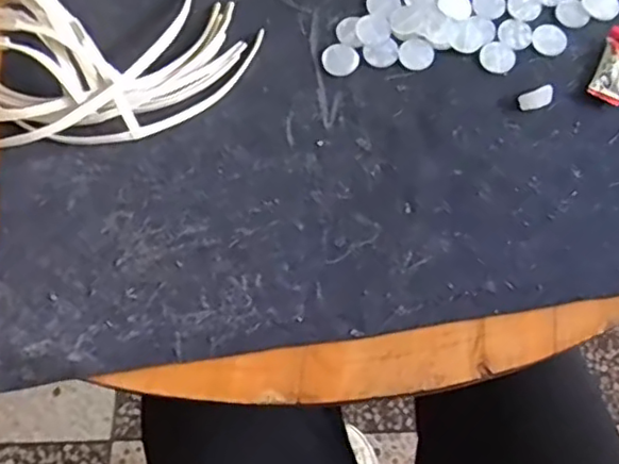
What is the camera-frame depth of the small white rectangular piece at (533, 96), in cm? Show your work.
Edge pixels: (517, 106), (553, 92)
Real span parallel to the image plane ≈ 2.7 cm
Span in the image = √((553 - 517)² + (106 - 92)²) = 39 px
Focal length ≈ 660 px
Depth = focal length · real span / span in the image = 660 · 2.7 / 39 = 45.7 cm
